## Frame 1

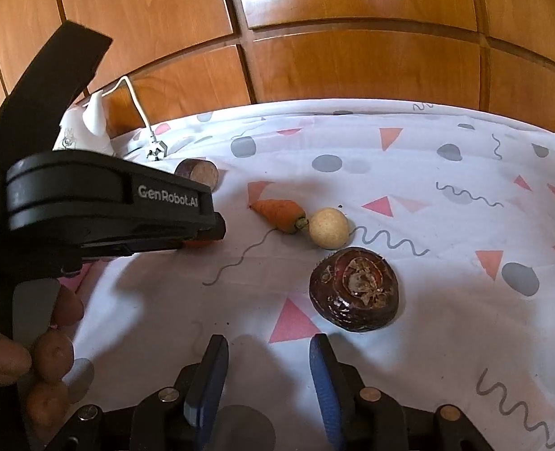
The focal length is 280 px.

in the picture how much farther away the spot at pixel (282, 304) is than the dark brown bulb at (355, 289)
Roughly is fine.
1 inch
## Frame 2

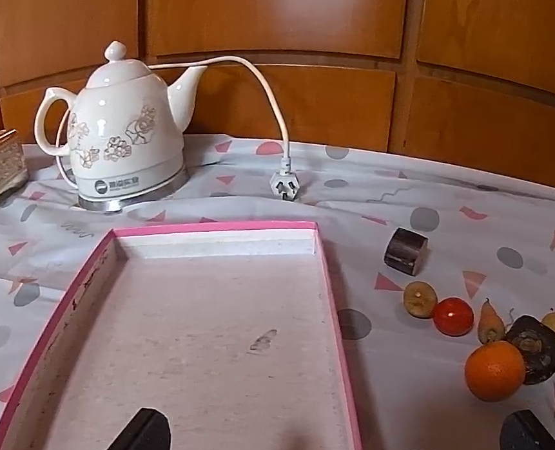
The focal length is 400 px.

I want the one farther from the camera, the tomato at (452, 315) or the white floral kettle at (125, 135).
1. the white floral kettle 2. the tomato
1.
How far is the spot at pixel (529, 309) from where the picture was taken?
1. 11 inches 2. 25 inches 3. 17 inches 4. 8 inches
1.
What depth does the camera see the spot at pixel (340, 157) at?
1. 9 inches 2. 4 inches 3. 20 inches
3.
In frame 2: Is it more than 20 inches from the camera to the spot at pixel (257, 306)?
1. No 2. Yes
1.
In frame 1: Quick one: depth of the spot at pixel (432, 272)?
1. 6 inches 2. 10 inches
1.
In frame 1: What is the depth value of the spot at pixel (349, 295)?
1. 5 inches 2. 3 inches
1.
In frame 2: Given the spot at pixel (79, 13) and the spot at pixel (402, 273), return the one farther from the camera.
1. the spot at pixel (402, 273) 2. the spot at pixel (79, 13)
2.
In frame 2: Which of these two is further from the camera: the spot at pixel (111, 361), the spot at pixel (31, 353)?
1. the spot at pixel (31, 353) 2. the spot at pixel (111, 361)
2.
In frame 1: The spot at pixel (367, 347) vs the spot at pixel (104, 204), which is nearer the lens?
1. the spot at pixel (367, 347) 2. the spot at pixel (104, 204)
2.
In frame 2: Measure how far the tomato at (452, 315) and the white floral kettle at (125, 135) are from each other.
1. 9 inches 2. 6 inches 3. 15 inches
3.
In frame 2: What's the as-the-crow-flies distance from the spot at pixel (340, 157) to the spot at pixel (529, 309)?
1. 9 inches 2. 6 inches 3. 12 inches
3.
